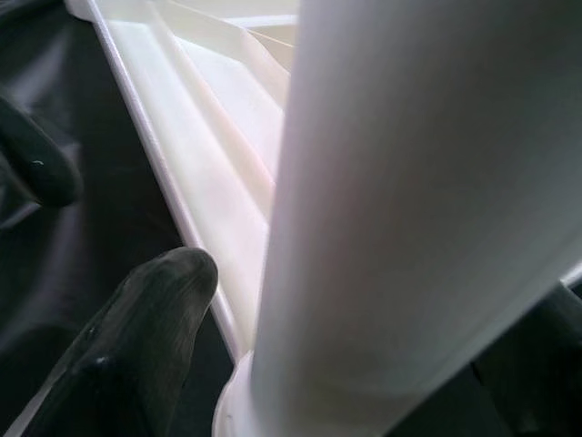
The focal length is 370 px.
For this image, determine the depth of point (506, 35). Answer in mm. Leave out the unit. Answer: 90
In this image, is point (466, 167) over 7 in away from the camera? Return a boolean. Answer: False
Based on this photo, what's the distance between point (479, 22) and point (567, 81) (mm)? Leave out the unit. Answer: 26
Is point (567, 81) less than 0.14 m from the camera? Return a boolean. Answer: True
